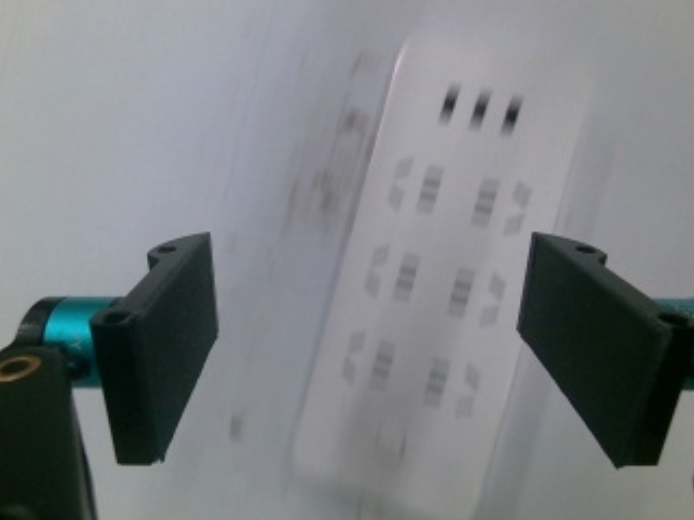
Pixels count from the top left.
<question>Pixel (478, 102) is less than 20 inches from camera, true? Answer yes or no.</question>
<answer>yes</answer>
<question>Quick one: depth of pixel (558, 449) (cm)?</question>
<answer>Looks like 22.8 centimeters.</answer>
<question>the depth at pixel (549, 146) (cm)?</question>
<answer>The depth is 21.4 centimeters.</answer>
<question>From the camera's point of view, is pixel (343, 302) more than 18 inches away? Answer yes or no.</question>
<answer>no</answer>
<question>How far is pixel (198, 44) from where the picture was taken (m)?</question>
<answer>That's 0.288 meters.</answer>
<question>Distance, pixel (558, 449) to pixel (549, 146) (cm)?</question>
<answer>Just about 14.3 centimeters.</answer>
